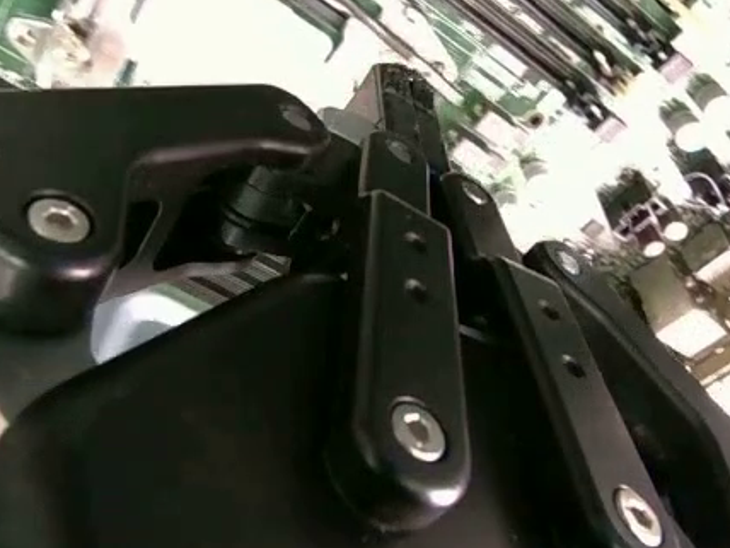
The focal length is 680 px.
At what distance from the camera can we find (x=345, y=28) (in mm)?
165

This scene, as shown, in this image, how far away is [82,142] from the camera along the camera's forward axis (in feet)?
0.277

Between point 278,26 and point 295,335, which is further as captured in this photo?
point 278,26

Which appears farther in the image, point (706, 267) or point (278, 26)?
point (706, 267)

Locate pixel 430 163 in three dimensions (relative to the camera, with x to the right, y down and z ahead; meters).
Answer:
(0.013, -0.022, 0.136)

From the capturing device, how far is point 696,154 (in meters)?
0.194

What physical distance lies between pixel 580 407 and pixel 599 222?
0.137 metres

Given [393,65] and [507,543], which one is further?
[393,65]

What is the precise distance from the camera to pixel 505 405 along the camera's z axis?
92 mm

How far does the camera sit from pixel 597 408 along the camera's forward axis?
8.8 centimetres

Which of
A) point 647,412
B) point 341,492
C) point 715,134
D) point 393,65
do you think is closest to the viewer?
point 341,492

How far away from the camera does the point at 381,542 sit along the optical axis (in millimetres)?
66

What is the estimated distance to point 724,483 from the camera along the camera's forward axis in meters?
0.096

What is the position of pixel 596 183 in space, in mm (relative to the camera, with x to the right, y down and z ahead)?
(68, -27, 202)

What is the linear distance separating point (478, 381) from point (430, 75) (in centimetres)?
10.8

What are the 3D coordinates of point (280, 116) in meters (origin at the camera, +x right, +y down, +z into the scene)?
(-0.014, -0.027, 0.114)

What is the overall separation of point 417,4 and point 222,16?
48 millimetres

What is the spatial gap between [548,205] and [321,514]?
16.0 centimetres

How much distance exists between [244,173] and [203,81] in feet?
0.245

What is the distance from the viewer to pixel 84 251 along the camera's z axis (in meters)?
0.072

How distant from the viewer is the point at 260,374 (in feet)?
0.246

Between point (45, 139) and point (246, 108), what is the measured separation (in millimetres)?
37

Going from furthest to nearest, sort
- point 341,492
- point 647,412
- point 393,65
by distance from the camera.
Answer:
point 393,65
point 647,412
point 341,492
